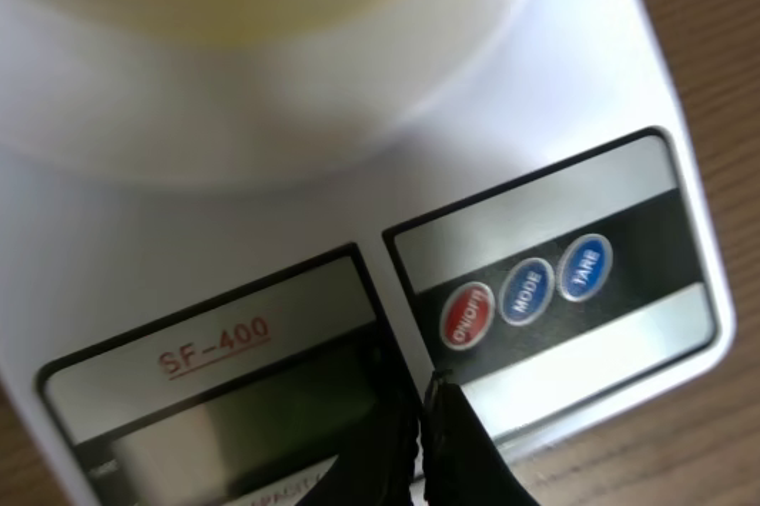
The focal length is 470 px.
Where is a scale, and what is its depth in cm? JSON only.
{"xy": [250, 237], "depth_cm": 9.1}
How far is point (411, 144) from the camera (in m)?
0.09
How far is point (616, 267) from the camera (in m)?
0.10
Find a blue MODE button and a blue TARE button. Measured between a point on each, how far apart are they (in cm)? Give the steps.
Blue MODE button: pixel (529, 291), depth ≈ 10.2 cm
Blue TARE button: pixel (583, 267), depth ≈ 10.3 cm
Difference in the image plane ≈ 1.4 cm
Depth difference = 10.3 - 10.2 = 0.1 cm
Straight-line distance = √(difference in the image plane² + depth difference²) = √(1.4² + 0.1²) = 1.4 cm
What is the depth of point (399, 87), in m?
0.09
